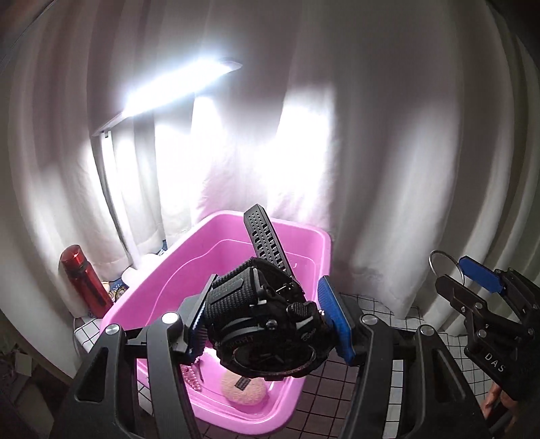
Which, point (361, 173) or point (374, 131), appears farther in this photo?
point (361, 173)

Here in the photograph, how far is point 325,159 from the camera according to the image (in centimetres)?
31.3

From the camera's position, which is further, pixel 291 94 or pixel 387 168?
pixel 387 168

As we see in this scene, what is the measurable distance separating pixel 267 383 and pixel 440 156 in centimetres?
47.7

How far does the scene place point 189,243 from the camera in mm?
357

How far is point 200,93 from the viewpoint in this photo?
0.288 meters

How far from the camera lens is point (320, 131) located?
0.292 meters

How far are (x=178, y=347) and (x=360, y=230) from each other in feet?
1.405

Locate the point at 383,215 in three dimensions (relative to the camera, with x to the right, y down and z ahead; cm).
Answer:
(23.7, -2.2, 38.7)

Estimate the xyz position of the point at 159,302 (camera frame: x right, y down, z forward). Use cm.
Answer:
(-18.0, 12.3, 28.5)

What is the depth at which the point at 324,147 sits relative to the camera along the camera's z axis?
0.993 ft

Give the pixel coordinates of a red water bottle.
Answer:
(84, 280)

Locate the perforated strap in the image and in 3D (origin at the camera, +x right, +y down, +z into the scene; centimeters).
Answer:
[267,243], at (-0.3, 1.3, 15.6)

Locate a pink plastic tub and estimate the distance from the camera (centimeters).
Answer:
[189,263], 35.9 centimeters

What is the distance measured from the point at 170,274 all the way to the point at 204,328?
27.2 centimetres

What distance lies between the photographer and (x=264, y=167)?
433mm

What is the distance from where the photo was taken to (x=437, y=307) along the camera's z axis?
338 mm

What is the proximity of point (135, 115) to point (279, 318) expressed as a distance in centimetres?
54.2

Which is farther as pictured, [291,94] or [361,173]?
[361,173]

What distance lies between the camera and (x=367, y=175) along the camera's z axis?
14.34 inches

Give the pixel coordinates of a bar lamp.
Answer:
(179, 88)
